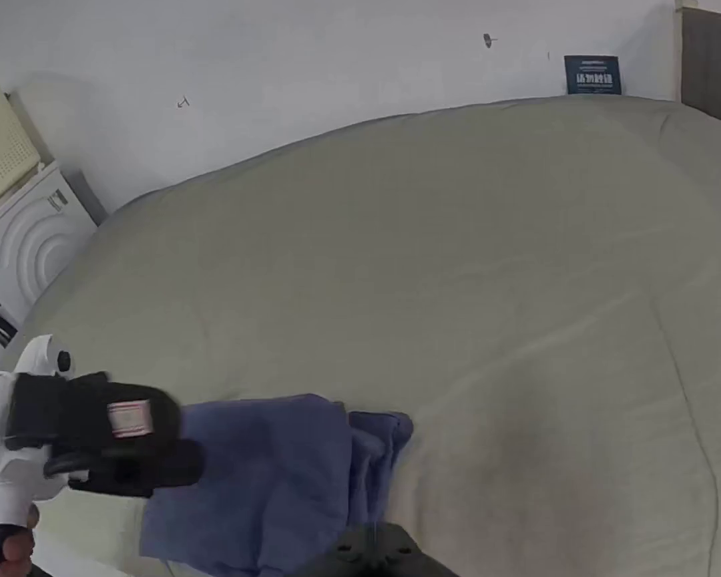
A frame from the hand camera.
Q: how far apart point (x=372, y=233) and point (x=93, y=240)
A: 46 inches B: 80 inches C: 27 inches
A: A
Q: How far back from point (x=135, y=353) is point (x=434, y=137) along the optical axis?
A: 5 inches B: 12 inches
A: B
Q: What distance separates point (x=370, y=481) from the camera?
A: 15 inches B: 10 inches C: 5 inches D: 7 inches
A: B
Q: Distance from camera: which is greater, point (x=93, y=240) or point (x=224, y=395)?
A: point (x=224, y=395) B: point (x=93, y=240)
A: B
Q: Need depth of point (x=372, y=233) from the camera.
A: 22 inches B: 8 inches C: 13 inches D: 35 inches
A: A
